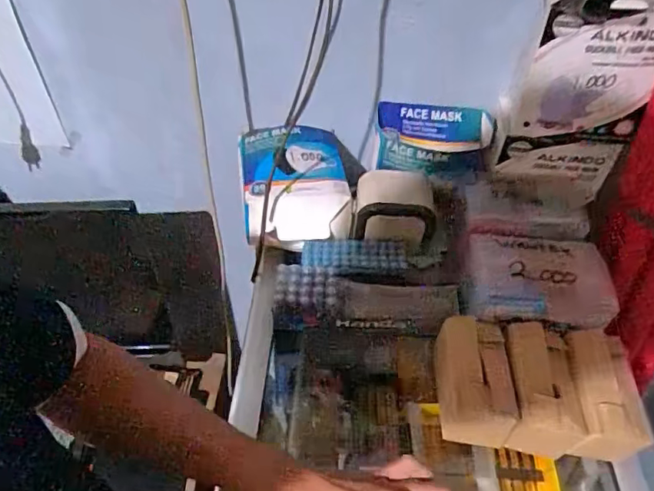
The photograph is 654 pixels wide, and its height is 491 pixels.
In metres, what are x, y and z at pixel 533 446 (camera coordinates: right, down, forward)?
(0.178, 0.174, 0.455)

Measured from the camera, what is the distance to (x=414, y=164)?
0.600m

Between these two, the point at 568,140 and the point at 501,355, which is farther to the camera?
the point at 568,140

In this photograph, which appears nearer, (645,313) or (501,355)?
(501,355)

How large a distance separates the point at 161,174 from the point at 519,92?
48.1 centimetres

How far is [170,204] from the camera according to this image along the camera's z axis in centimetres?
76.7

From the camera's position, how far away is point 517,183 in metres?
0.570

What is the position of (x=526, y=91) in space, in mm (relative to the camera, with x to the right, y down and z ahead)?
(202, -156, 536)

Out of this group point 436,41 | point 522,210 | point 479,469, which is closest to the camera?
point 522,210

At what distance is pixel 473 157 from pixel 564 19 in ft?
0.542

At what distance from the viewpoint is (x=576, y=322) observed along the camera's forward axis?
0.485 metres

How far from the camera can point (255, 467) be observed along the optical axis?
427 mm

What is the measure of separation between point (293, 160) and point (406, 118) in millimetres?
144

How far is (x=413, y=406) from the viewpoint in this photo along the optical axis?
66.7 centimetres

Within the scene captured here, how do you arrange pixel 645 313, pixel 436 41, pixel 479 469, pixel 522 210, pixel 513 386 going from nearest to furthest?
pixel 513 386 < pixel 522 210 < pixel 479 469 < pixel 645 313 < pixel 436 41

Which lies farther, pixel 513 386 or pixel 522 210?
pixel 522 210

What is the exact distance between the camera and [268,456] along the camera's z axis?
42.8 cm

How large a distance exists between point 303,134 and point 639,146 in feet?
1.200

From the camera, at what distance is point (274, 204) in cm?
57.4

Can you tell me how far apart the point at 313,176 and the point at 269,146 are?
0.073 meters

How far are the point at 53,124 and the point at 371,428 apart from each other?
1.900 feet

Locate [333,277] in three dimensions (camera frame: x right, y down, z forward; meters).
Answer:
(0.007, 0.033, 0.540)

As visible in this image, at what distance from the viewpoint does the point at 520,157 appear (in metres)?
0.590
